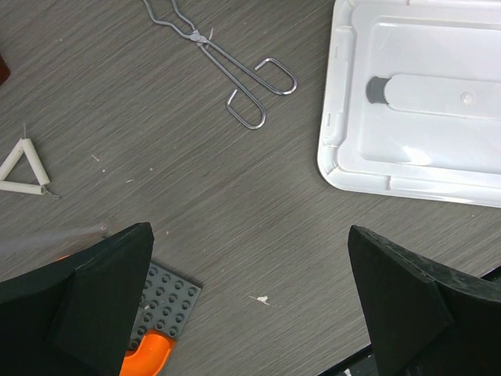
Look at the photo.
With pixel x growing to the right, is the gripper's x-coordinate larger or smaller than the white lid's in the camera image? Answer in JSON.
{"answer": "smaller"}
To move the white lid toward the middle of the image, do I slide it left or right? Answer in JSON.
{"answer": "left"}
